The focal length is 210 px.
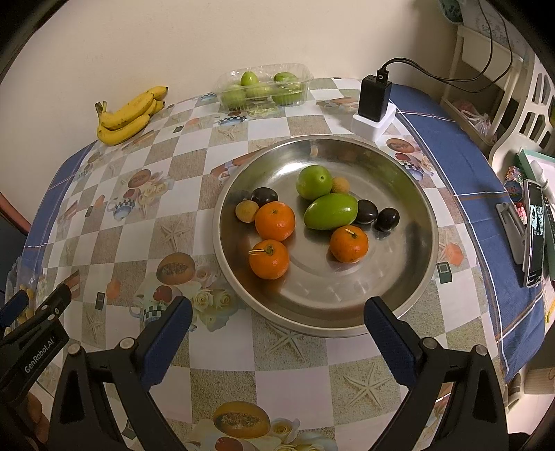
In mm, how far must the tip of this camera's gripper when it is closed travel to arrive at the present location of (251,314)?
77

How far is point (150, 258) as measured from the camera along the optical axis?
0.233 metres

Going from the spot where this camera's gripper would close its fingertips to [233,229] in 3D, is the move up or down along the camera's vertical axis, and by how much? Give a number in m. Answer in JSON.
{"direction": "up", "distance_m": 0.046}

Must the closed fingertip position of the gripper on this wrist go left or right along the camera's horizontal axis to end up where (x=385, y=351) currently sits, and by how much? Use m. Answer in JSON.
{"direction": "right", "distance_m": 0.048}

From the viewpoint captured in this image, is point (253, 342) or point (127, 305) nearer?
point (253, 342)

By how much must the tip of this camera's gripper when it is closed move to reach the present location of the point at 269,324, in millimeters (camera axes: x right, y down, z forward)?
(-8, 44, 58)

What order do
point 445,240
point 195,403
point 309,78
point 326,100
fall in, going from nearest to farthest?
point 195,403
point 445,240
point 309,78
point 326,100

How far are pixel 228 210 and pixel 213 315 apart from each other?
110 millimetres

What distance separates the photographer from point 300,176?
0.215 metres

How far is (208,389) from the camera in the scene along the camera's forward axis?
0.523ft

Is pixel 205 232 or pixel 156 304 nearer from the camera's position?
pixel 156 304

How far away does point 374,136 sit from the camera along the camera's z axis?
11.04 inches

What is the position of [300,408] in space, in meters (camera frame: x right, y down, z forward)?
(0.021, 0.153, 0.146)

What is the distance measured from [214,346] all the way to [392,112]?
436 millimetres

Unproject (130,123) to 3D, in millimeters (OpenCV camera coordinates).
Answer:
(-356, -280, 370)

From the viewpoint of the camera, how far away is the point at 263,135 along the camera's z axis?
1.019 ft

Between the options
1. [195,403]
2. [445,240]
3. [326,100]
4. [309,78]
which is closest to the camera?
[195,403]

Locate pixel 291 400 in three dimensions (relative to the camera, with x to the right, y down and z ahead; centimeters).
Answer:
(1.4, 14.5, 15.0)

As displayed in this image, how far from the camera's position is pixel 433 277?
7.31 inches

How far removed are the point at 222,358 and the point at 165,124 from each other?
471mm

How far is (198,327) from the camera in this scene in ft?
0.625

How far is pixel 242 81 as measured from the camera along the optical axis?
36.8 cm

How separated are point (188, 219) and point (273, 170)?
0.123m

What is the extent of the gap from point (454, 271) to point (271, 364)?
226 millimetres

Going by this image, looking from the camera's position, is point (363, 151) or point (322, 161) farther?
point (322, 161)

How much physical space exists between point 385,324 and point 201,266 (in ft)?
0.633

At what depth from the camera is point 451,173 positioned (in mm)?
249
